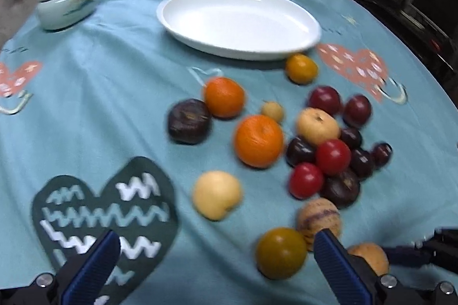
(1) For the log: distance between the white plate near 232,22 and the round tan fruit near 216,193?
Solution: 31.0 cm.
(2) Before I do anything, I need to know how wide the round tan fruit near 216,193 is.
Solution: 3.8 cm.
